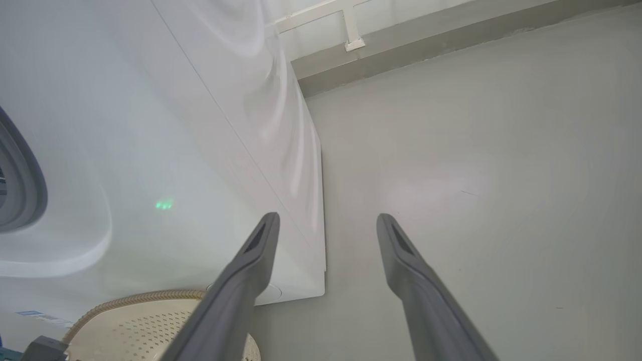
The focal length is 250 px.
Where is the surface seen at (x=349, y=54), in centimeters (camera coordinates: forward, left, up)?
(93.7, -12.0, 55.7)

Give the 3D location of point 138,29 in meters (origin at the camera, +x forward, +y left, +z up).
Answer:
(0.141, 0.106, 0.101)

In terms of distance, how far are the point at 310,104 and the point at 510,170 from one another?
0.690m

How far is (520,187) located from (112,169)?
599 mm

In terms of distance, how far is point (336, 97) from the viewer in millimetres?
905

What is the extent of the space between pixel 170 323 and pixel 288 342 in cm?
20.3

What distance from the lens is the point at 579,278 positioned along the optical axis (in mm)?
327

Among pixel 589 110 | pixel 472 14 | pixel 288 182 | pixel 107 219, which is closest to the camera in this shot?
pixel 107 219

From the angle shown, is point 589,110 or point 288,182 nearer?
point 288,182

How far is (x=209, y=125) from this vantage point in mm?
191

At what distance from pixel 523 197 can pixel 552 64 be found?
20.52 inches

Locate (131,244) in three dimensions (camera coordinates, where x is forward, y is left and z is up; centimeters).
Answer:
(27.2, 20.9, -5.1)

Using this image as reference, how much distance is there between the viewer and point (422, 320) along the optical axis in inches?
2.57

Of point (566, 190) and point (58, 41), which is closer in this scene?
point (58, 41)

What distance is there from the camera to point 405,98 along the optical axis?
764mm

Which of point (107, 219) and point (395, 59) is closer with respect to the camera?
point (107, 219)

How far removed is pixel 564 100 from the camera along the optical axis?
55.0cm

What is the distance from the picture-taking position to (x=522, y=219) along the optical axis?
1.335ft

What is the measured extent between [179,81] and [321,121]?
68.9cm

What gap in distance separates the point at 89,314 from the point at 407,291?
512 mm

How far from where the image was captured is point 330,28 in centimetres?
98.5

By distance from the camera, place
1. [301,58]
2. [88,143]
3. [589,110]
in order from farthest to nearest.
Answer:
1. [301,58]
2. [589,110]
3. [88,143]

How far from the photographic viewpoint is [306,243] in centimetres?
36.2
